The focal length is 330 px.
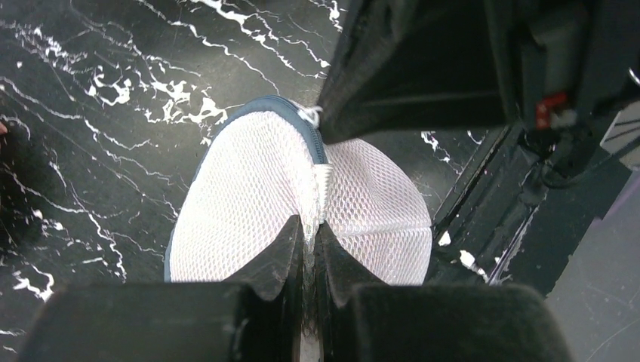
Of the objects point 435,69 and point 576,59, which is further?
point 435,69

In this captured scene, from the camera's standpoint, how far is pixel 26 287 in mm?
286

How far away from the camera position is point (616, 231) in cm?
32.7

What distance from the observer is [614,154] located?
33.3cm

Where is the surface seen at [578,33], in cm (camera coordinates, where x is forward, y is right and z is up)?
(7.4, 6.1, 3.5)

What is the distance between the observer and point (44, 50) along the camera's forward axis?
1.024 feet

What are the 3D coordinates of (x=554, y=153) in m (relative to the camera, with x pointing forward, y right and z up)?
(0.329, 0.245, 0.031)

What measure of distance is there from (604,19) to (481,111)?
4.9 centimetres

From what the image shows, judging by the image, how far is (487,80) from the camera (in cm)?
10.2

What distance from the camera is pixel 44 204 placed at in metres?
0.30

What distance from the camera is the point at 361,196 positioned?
6.86 inches

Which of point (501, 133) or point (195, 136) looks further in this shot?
point (501, 133)

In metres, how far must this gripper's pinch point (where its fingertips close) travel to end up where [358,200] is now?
0.04

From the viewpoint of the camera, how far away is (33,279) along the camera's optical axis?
0.944 ft

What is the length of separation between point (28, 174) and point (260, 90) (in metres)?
0.23

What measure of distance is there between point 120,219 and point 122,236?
0.02m

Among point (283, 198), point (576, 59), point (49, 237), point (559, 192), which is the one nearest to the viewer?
point (576, 59)

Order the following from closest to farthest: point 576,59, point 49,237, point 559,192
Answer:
point 576,59 → point 49,237 → point 559,192

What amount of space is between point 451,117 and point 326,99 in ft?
0.16

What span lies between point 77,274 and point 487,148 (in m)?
0.41

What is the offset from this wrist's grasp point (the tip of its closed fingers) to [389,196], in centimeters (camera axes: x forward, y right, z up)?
(5.3, 4.8, 1.1)

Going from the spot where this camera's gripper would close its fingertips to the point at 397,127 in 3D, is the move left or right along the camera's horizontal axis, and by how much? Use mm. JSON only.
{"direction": "right", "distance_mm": 37}

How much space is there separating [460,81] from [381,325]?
97 millimetres

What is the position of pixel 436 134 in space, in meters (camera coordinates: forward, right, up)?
(0.327, 0.123, 0.050)

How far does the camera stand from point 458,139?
1.076ft

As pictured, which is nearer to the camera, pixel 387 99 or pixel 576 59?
pixel 576 59

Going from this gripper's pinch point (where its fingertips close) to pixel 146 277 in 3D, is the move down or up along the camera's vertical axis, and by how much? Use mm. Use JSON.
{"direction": "down", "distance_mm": 66}
